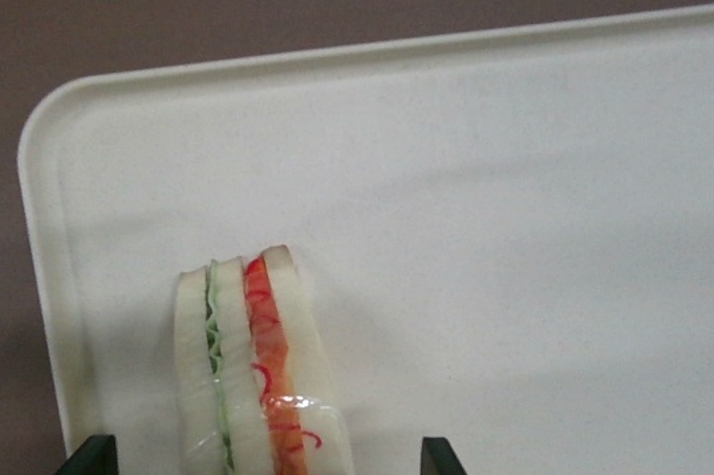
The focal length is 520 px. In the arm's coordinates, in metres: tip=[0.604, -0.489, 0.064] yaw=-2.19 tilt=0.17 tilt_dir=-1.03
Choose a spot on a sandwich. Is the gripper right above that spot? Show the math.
Sandwich: at (262, 418)
Where the gripper would land: (273, 443)
Gap right in the image ≈ -0.003 m
Gap up in the image ≈ 0.008 m
Image right, in the arm's axes = (cos(yaw), sin(yaw)) = (cos(-2.19), sin(-2.19)) = (-0.580, -0.814)
Image up, in the arm's axes = (-sin(yaw), cos(yaw)) = (0.814, -0.580)
Move = gap right · image right + gap up · image up = -0.003 · (-0.580, -0.814) + 0.008 · (0.814, -0.580) = (0.008, -0.002) m
Target = tip + move = (0.604, -0.489) + (0.008, -0.002) = (0.612, -0.491) m
Distance to move = √(0.008² + (-0.002)²) = 0.008 m
Lined up (within 0.02 m)? 0.008 < 0.02, so yes
